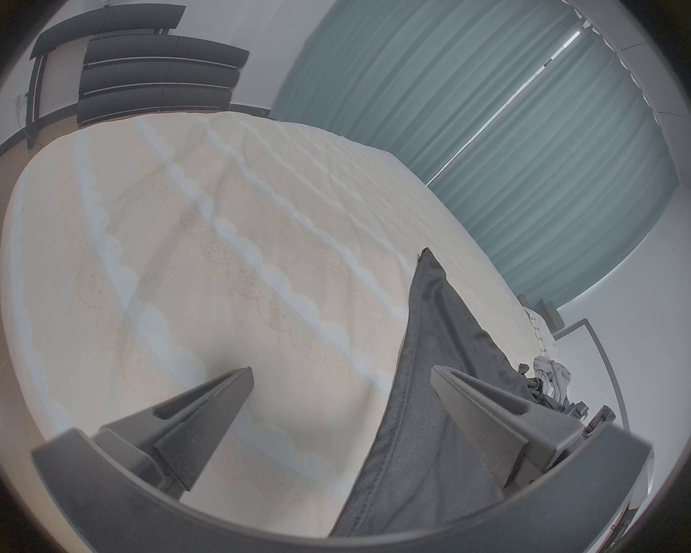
1. Which of the two, the surface at (250, 251) or the surface at (224, 409), is further from the camera?
surface at (250, 251)
2. How far back from the lens is the surface at (360, 210)? Give it in millimetres. Leave out the unit.
275
3. Depth to the surface at (264, 447), please. Give it in millimetres. Leave out the unit.
73
4. What's the camera depth reading for the surface at (423, 393)? Give it in millimetres. Leave out the unit.
145
5. Let me know the depth of the surface at (408, 294). Give it in millimetres. Leave out the unit.
221
6. distance camera the surface at (222, 354)
Give it in millimetres. Leave out the unit.
87
7. how far is the surface at (224, 409) from the surface at (360, 210) in real life
Give it in millimetres. Leave out the unit.
271
